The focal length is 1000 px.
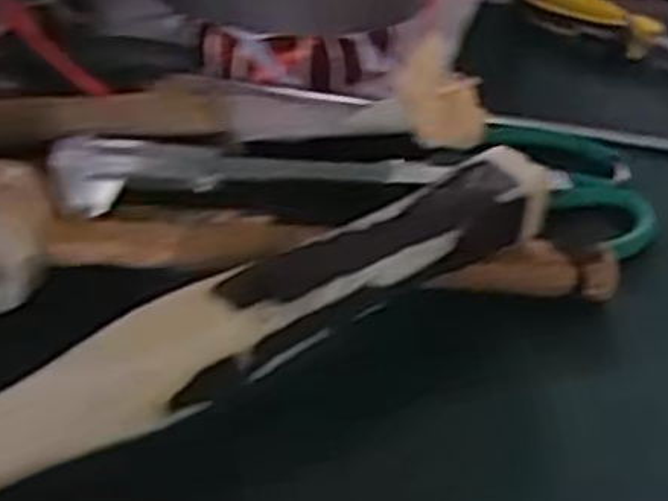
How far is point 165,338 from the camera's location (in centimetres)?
31.3

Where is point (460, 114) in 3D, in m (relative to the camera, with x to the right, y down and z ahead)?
(0.061, -0.066, 0.487)

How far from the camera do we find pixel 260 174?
430 millimetres

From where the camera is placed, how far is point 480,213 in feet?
1.205

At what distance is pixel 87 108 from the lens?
45.2 centimetres

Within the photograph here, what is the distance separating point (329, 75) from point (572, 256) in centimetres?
20.1

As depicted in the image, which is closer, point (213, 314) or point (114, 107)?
point (213, 314)

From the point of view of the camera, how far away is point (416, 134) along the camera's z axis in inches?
19.48

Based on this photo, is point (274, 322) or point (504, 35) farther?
point (504, 35)

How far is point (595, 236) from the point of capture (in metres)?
0.440

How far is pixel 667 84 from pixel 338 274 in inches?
13.21

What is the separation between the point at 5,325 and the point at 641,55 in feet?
1.358

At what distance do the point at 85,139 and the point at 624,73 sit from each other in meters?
0.334

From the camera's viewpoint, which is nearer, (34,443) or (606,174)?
(34,443)

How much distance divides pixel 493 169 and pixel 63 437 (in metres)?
0.189

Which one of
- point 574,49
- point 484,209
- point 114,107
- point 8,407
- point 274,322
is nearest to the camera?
point 8,407

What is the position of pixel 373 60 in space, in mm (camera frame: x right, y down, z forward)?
(22, -104, 552)

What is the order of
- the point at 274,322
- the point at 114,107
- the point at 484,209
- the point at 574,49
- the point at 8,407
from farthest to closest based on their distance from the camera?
1. the point at 574,49
2. the point at 114,107
3. the point at 484,209
4. the point at 274,322
5. the point at 8,407

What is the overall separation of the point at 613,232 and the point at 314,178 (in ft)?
0.446

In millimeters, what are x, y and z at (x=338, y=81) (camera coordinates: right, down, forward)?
(3, -93, 554)

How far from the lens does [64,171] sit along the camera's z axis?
409mm

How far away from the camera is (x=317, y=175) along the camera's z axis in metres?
0.438

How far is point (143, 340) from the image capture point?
31.1 cm
